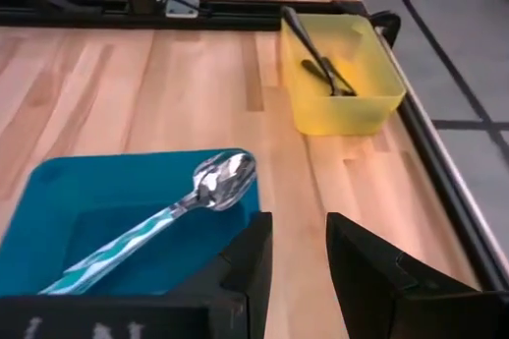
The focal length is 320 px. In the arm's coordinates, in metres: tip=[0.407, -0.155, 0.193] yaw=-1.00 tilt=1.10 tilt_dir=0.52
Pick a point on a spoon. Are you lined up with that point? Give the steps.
Spoon: pixel (224, 175)
Spot straight below the gripper: below the image
Offset right in the image ≈ -0.045 m
Offset up in the image ≈ 0.123 m
Image right, in the arm's axes = (cos(yaw), sin(yaw)) = (cos(-1.00), sin(-1.00)) = (0.540, -0.841)
Image up, in the arm's axes = (-sin(yaw), cos(yaw)) = (0.841, 0.540)
Move = offset right × image right + offset up × image up = -0.045 × (0.540, -0.841) + 0.123 × (0.841, 0.540) = (0.079, 0.104) m
New position = tip + move = (0.407, -0.155) + (0.079, 0.104) = (0.486, -0.051) m
Distance to move = √(0.079² + 0.104²) = 0.131 m
Lined up (within 0.02 m)? 0.131 ≥ 0.02, so no
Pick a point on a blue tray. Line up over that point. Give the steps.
Blue tray: pixel (91, 196)
Spot straight below the gripper: below the image
Offset right in the image ≈ -0.172 m
Offset up in the image ≈ 0.130 m
Image right, in the arm's axes = (cos(yaw), sin(yaw)) = (cos(-1.00), sin(-1.00)) = (0.540, -0.841)
Image up, in the arm's axes = (-sin(yaw), cos(yaw)) = (0.841, 0.540)
Move = offset right × image right + offset up × image up = -0.172 × (0.540, -0.841) + 0.130 × (0.841, 0.540) = (0.016, 0.215) m
New position = tip + move = (0.407, -0.155) + (0.016, 0.215) = (0.423, 0.060) m
Distance to move = √(0.016² + 0.215²) = 0.216 m
Lined up already (within 0.02 m)? 0.216 ≥ 0.02, so no
